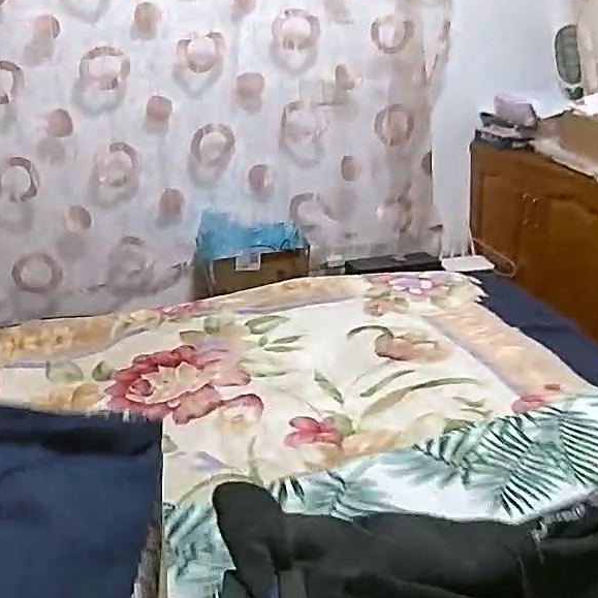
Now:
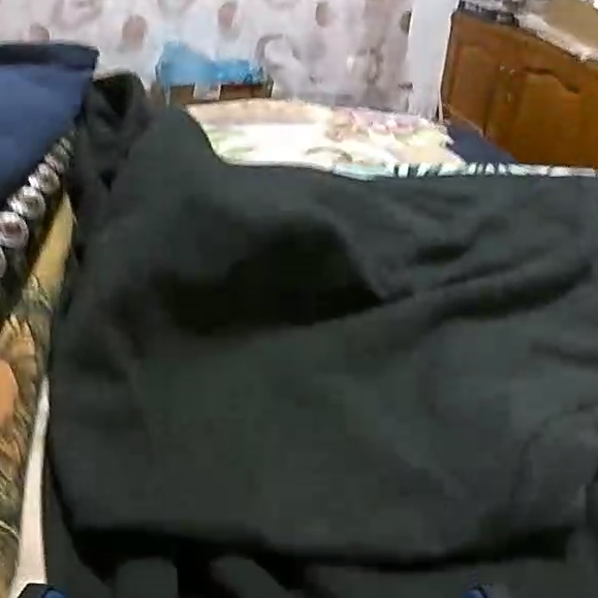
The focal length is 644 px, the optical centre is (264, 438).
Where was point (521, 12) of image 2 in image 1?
[534, 138]
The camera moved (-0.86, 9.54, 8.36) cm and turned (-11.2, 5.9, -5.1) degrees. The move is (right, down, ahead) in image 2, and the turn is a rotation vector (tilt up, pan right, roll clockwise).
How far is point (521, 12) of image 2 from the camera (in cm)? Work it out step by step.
Match in image 1: (534, 138)
Lens distortion: too large to triangulate
Estimated depth ~ 152.9 cm
